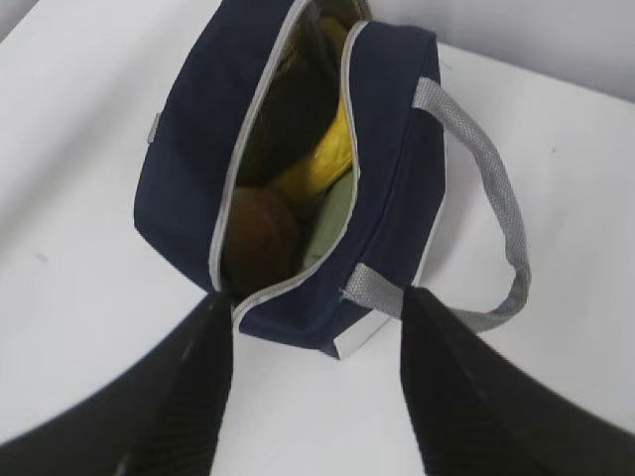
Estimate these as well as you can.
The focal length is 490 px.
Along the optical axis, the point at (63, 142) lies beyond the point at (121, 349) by 12.9 cm.
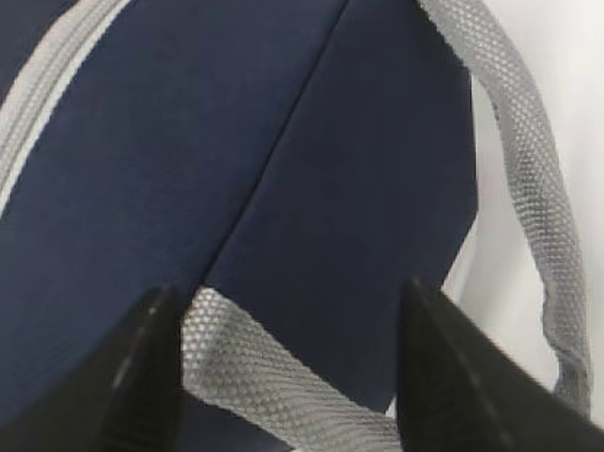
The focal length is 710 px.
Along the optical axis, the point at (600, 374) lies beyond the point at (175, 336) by 19.7 cm.
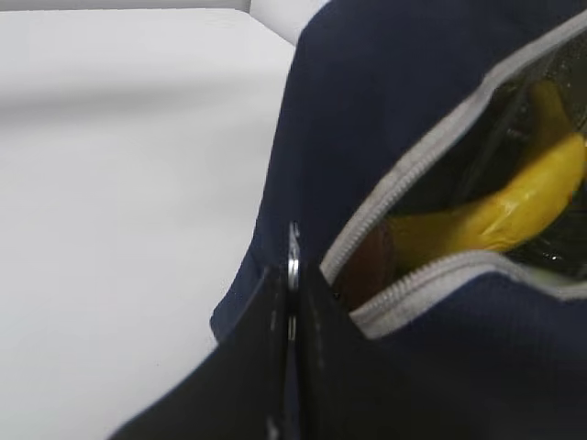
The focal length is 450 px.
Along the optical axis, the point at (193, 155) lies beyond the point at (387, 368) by 34.7 cm.
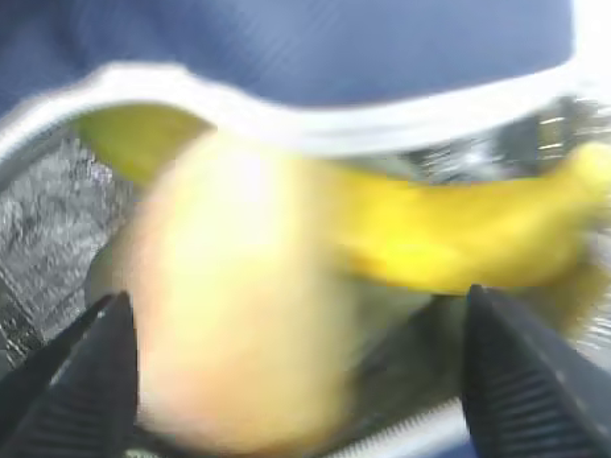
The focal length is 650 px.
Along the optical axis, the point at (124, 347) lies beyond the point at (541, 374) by 2.3 cm.
